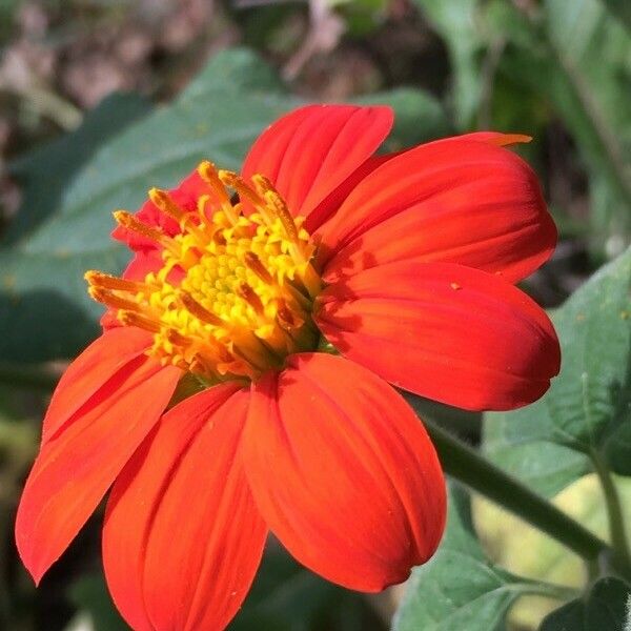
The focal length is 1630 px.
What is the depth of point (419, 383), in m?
0.157
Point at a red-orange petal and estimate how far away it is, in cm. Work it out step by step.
Location: (444, 333)
Endpoints: (320, 300), (557, 365)
Apparent span = √((557 - 320)² + (365 - 300)²) = 246 px
True span ≈ 2.4 cm
Distance from the camera = focal length · true span / apparent span = 1630 · 2.4 / 246 = 15.9 cm
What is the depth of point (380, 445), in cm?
15.5
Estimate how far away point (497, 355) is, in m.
0.156
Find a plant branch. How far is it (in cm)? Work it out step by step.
Location: (513, 494)
Endpoints: (425, 425), (602, 555)
Apparent span = √((602 - 425)² + (555 - 425)²) = 220 px
True span ≈ 2.4 cm
Distance from the camera = focal length · true span / apparent span = 1630 · 2.4 / 220 = 17.8 cm
